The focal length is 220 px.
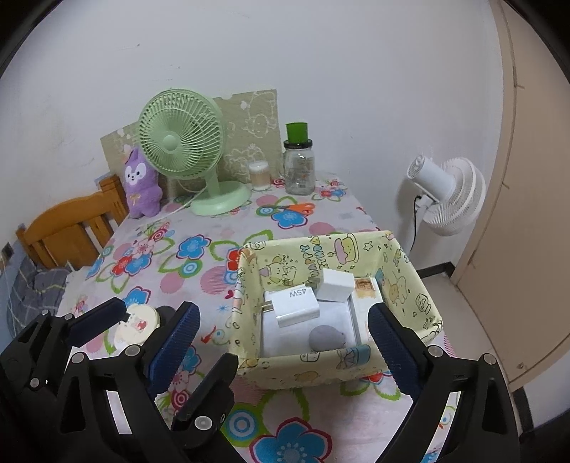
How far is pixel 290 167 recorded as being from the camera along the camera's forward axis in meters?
0.526

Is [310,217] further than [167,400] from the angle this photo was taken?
Yes

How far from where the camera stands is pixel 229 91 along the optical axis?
1.616ft

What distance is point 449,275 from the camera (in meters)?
1.143

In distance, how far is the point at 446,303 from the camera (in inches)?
39.78

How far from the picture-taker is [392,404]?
17.9 cm

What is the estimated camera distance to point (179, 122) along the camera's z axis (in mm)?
345

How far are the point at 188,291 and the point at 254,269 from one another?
150 mm

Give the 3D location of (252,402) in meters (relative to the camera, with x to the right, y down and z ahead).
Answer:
(-0.036, 0.182, 0.202)

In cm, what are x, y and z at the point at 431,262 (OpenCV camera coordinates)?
(89.9, 11.2, 110.9)

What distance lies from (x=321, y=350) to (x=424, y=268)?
1.210 metres

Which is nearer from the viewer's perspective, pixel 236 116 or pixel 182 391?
pixel 182 391

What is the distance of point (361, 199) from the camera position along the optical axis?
76.1 cm

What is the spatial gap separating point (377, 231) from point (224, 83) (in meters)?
0.556

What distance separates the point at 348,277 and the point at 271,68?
574 mm

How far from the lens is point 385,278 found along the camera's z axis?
267 millimetres

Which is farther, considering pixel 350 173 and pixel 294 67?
pixel 350 173

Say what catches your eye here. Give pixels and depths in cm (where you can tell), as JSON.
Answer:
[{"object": "fabric box", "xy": [257, 367], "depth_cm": 15.0}, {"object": "round tin", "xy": [137, 322], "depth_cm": 26.0}, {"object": "green fan", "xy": [185, 142], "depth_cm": 37.5}, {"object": "flowered table", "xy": [200, 285], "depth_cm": 35.3}, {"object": "glass jar", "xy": [299, 167]}]
